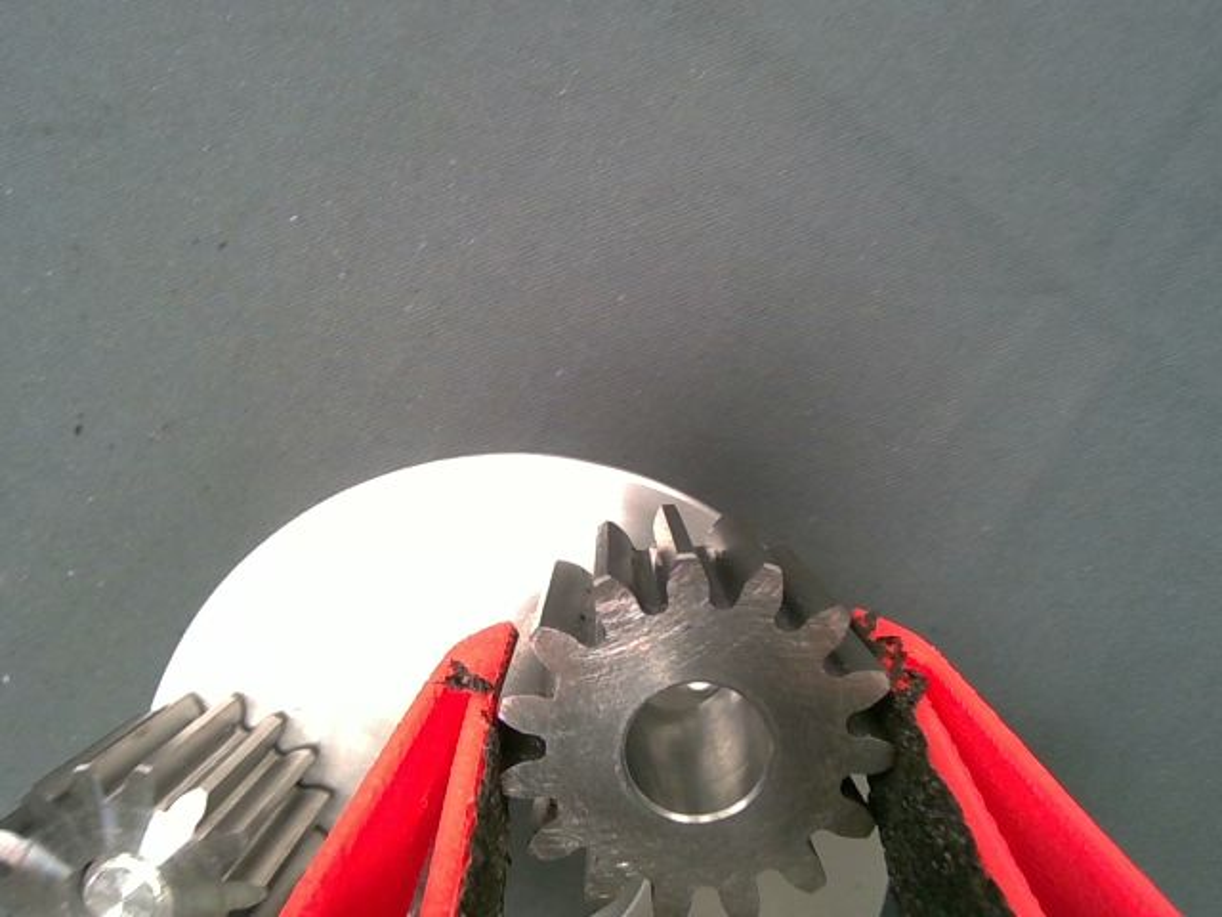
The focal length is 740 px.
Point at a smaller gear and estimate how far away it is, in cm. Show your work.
Location: (695, 740)
Opposite edges: (547, 678), (876, 772)
Apparent span = √((876 − 547)² + (772 − 678)²) = 342 px
True span ≈ 3.6 cm
Depth = focal length × true span ÷ apparent span = 740 × 3.6 ÷ 342 = 7.8 cm
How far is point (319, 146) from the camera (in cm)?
12.4
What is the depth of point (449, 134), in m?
0.125
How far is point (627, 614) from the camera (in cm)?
7.4
